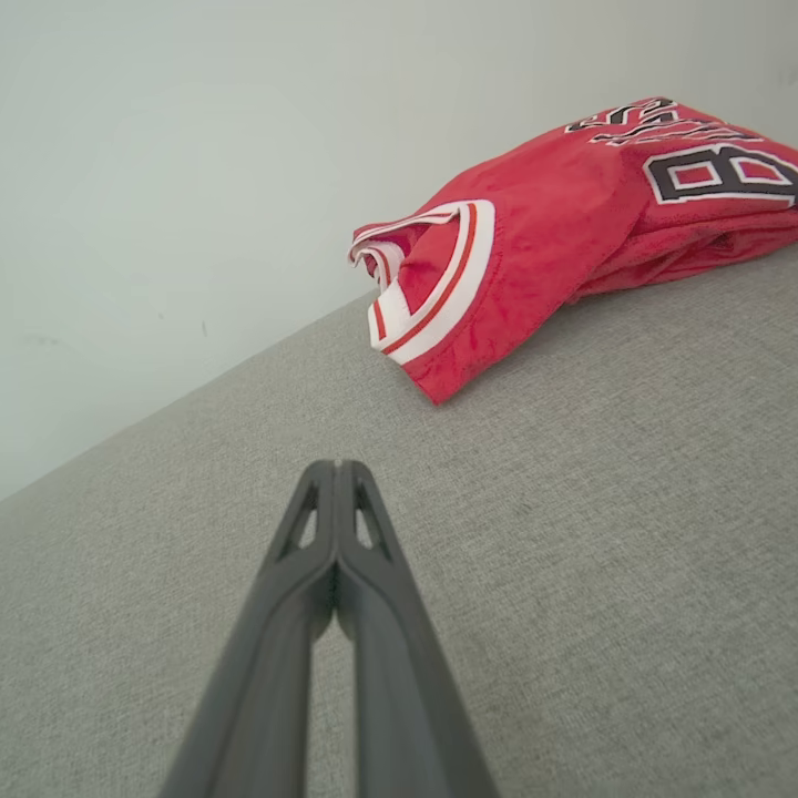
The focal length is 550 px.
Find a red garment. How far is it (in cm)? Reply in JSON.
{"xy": [651, 195], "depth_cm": 23.8}
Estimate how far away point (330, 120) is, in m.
0.54
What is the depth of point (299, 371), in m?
0.38
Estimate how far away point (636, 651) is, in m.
0.15
